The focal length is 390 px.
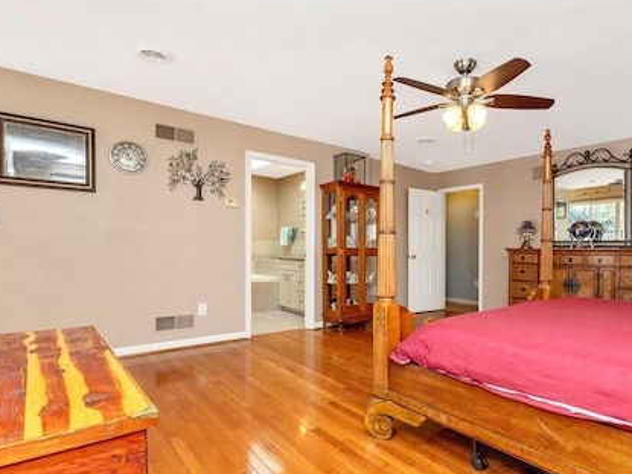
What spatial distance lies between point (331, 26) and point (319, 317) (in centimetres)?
352

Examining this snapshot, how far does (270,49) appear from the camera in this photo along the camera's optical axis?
277 cm

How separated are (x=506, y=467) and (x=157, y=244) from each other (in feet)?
11.5

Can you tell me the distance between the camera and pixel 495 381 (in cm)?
159

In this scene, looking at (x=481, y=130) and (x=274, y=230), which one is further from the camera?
(x=274, y=230)

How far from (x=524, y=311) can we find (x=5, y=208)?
3.94 metres

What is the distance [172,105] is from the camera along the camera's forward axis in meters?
4.11

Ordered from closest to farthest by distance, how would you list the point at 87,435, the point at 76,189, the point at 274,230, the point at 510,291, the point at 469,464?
1. the point at 87,435
2. the point at 469,464
3. the point at 76,189
4. the point at 510,291
5. the point at 274,230

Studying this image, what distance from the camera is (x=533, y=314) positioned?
6.87 feet

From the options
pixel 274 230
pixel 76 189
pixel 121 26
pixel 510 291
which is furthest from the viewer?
pixel 274 230

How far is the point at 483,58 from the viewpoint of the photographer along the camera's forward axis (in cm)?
259

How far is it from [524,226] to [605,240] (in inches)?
39.3

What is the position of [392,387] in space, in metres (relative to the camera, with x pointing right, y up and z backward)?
(0.44, -0.85, -2.13)

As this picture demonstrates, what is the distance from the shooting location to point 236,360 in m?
3.69

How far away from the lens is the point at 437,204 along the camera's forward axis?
6.32 m

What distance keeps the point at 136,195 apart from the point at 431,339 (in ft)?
10.4

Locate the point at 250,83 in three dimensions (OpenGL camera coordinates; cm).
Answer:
(-49, 126, -338)

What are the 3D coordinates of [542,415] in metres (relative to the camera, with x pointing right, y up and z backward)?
(0.93, -0.73, -1.44)

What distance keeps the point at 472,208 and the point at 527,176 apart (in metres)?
1.85

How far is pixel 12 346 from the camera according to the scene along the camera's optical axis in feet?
5.16

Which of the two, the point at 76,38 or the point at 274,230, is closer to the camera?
the point at 76,38

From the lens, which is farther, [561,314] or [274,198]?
[274,198]

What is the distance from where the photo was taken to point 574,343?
149cm
